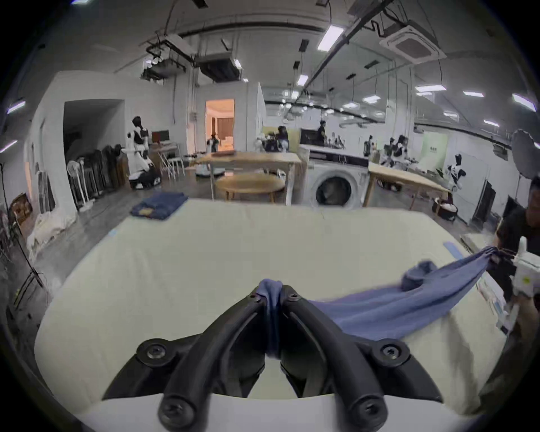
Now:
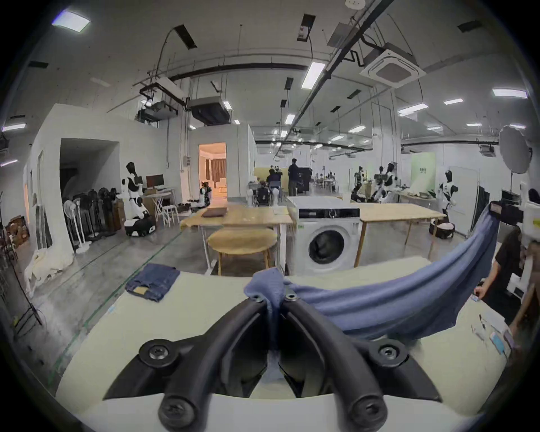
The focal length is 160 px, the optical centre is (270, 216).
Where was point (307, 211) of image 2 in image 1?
[317, 153]
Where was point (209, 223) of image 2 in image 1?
[218, 160]
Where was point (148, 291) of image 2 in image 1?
[154, 212]
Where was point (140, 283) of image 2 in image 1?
[146, 204]
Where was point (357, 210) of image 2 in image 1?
[366, 161]
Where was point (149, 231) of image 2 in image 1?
[154, 182]
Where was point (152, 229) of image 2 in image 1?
[157, 181]
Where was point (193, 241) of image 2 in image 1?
[199, 190]
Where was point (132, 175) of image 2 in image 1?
[138, 129]
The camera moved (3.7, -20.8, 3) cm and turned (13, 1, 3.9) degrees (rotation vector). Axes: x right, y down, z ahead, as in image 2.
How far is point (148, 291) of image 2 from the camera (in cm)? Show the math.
Match in image 1: (154, 212)
Lens distortion: too large to triangulate
Depth ≈ 56.7 cm
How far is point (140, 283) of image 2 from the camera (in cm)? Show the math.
Match in image 1: (146, 204)
Lens distortion: too large to triangulate
Depth ≈ 60.3 cm
